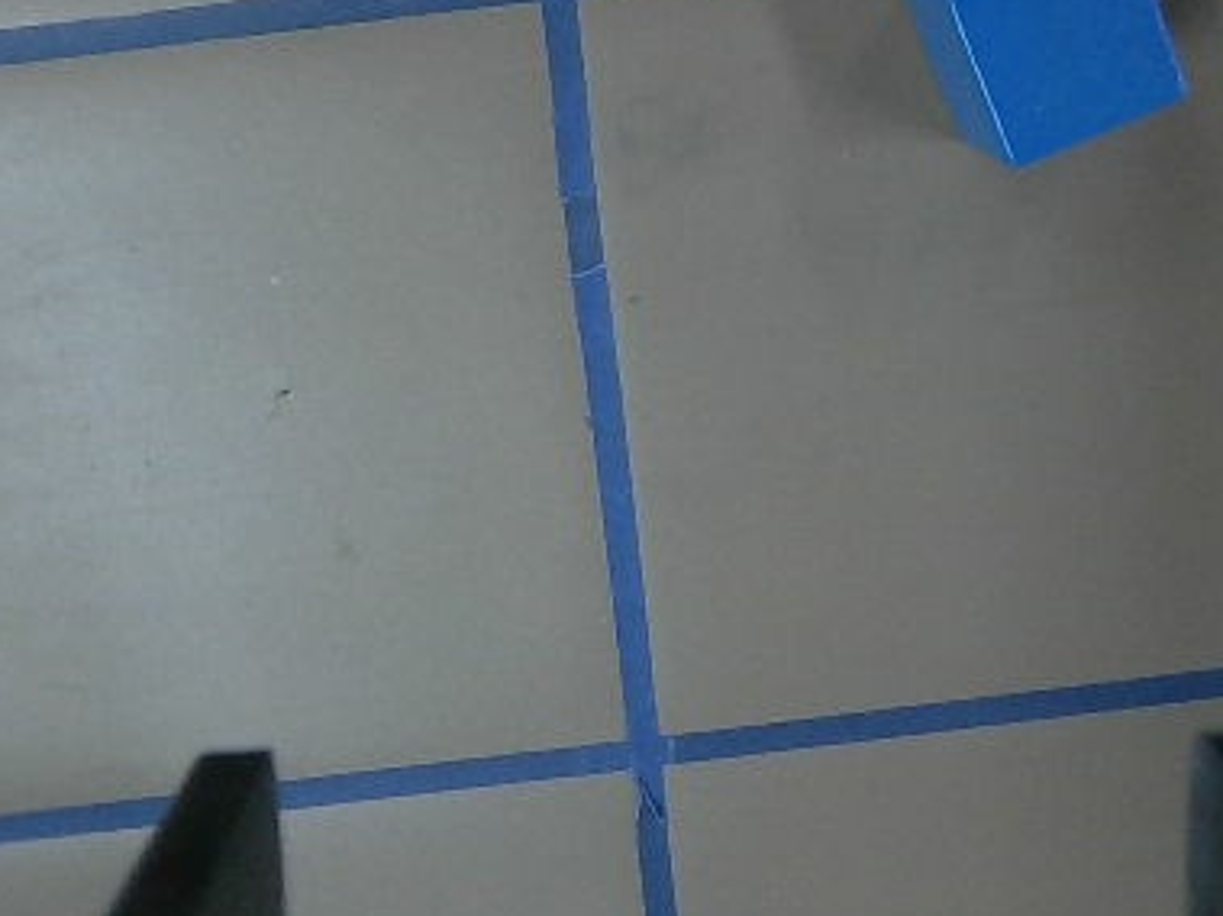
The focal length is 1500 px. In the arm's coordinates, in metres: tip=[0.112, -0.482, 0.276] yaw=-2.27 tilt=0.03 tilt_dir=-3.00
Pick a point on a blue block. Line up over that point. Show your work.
Blue block: at (1047, 40)
Going straight down, the gripper lands at: (634, 306)
Gap right in the picture ≈ 0.103 m
Gap up in the picture ≈ 0.075 m
Picture right, in the arm's axes = (cos(yaw), sin(yaw)) = (cos(-2.27), sin(-2.27)) = (-0.644, -0.765)
Picture up, in the arm's axes = (-sin(yaw), cos(yaw)) = (0.765, -0.644)
Move = gap right · picture right + gap up · picture up = 0.103 · (-0.644, -0.765) + 0.075 · (0.765, -0.644) = (-0.009, -0.127) m
Goal = tip + move = (0.112, -0.482) + (-0.009, -0.127) = (0.103, -0.609) m
Distance to move = √((-0.009)² + (-0.127)²) = 0.127 m
Lined up to begin with (within 0.02 m)? 0.127 ≥ 0.02, so no
